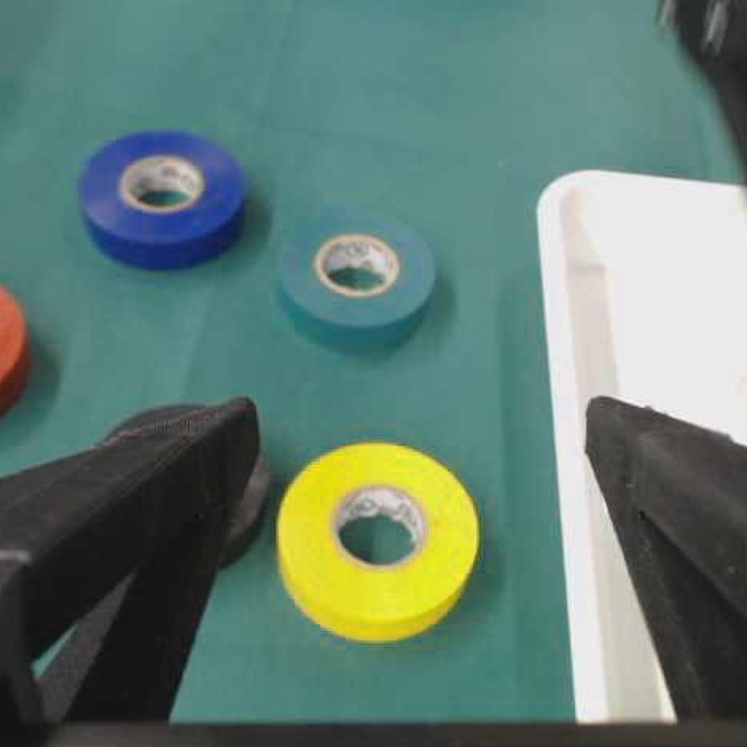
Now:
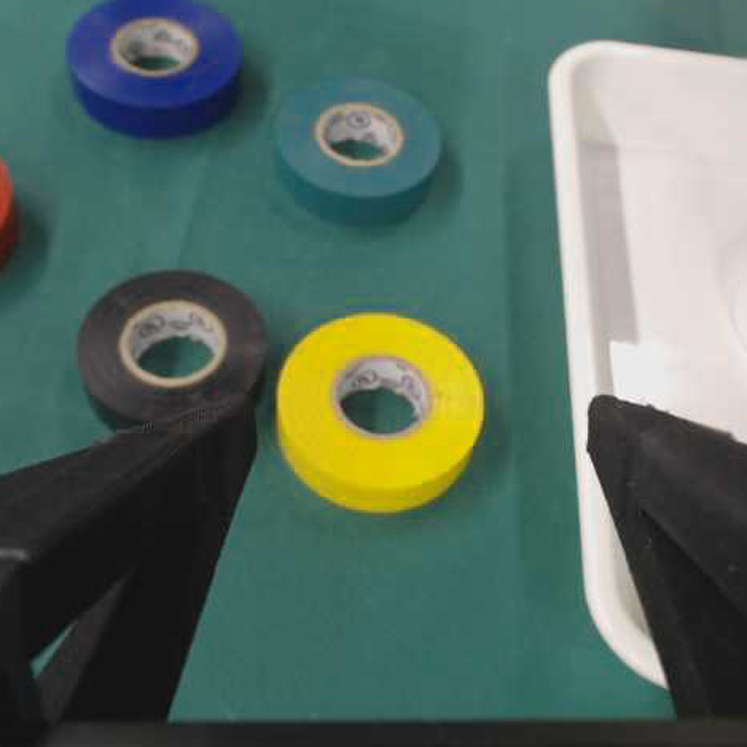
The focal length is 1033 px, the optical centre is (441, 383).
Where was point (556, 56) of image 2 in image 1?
[546, 185]
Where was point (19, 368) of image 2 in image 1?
hidden
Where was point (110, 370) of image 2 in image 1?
hidden
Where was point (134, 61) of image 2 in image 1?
[143, 196]
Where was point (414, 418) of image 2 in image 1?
[412, 546]
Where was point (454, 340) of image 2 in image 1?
[451, 467]
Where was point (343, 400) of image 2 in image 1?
[341, 529]
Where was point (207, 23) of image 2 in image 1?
[211, 160]
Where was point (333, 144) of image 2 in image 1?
[332, 273]
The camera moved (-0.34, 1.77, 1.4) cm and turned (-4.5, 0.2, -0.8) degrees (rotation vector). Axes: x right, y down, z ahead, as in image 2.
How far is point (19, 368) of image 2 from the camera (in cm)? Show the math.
Same point in image 1: hidden, so can't triangulate
Depth by eye ≈ 37.1 cm
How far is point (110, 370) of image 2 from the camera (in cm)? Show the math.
Same point in image 1: hidden, so can't triangulate
Depth by eye ≈ 35.8 cm
